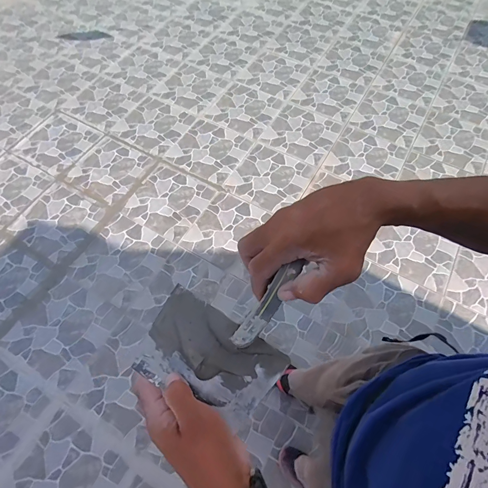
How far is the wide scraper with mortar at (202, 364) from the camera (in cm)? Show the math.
Endpoints: (152, 324), (263, 398)
Actual span ≈ 13.4 cm
Span in the image = √((263 - 152)² + (398 - 324)²) = 133 px
Focal length ≈ 330 px
Distance = focal length · actual span / span in the image = 330 · 13.4 / 133 = 33.2 cm
